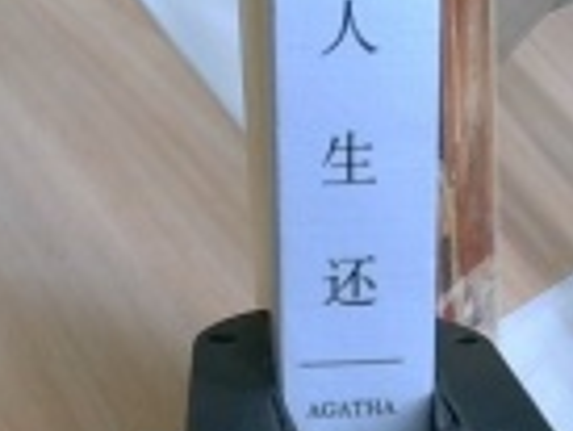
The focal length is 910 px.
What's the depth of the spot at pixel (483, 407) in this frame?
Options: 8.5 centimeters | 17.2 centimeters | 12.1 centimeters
8.5 centimeters

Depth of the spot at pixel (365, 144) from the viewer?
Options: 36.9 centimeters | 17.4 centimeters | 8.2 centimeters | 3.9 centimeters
8.2 centimeters

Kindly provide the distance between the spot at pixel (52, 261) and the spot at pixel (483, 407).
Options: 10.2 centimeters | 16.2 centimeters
16.2 centimeters

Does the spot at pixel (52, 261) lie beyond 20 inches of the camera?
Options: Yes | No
No

